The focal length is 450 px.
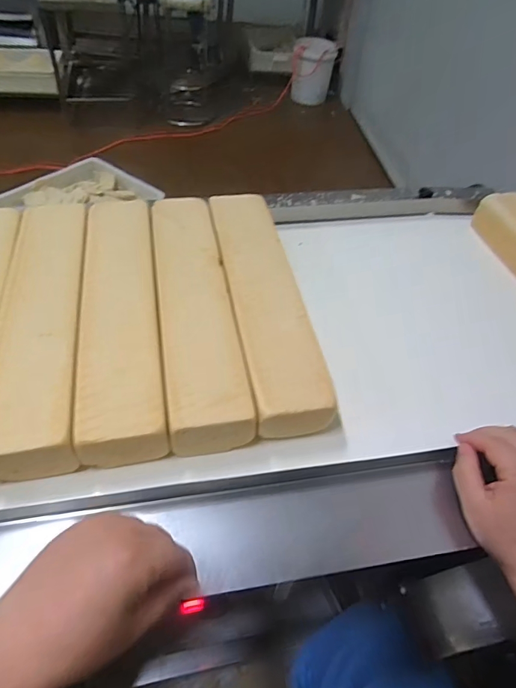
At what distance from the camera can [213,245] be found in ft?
1.82

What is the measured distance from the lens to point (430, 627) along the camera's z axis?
506 millimetres

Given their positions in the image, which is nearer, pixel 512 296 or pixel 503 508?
pixel 503 508

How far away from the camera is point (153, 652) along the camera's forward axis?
3.216ft

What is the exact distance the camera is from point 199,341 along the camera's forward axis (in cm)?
44.8

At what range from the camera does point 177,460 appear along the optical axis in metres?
0.43

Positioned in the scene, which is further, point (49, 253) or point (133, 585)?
point (49, 253)

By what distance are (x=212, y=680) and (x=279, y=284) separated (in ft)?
3.17

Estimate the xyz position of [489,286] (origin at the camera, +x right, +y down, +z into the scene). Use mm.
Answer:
(341, -85, 659)

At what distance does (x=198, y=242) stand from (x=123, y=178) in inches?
52.79

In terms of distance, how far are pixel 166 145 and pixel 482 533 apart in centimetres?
265.3

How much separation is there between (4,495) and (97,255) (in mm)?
275

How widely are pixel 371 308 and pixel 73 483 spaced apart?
1.538 ft

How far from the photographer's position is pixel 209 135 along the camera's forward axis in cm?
266.5

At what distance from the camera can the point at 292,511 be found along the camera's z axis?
50.0 cm

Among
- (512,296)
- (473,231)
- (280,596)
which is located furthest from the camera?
(280,596)

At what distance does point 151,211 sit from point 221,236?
104 mm

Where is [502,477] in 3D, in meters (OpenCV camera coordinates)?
(0.201, 0.110, 0.367)

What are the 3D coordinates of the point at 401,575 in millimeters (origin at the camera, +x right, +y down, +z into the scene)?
(173, 279, 540)

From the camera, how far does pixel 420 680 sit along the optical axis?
0.51 metres

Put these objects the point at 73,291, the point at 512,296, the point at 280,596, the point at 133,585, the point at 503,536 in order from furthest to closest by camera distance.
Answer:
the point at 280,596 → the point at 512,296 → the point at 73,291 → the point at 503,536 → the point at 133,585

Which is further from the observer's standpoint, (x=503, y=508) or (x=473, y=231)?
(x=473, y=231)

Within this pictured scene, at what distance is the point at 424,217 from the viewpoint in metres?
0.73
